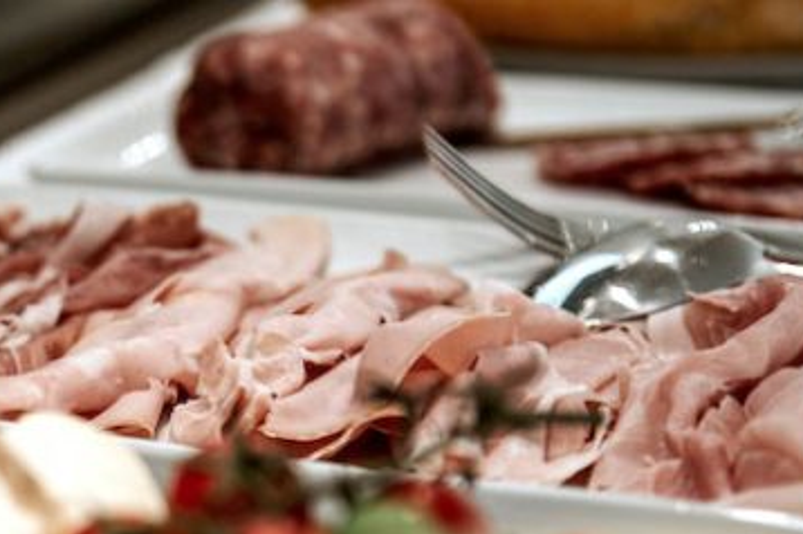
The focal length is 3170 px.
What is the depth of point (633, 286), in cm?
111.8
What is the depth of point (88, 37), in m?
1.55
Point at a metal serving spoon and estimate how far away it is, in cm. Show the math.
Position in the image: (651, 270)
Opposite edges: (530, 295), (765, 247)
Apparent size = sqrt((765 - 530)^2 + (295 - 247)^2) = 240 px
Actual size: about 8.5 cm
Distance from the camera = focal length * actual size / apparent size = 3170 * 8.5 / 240 = 112.3 cm
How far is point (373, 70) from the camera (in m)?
1.32
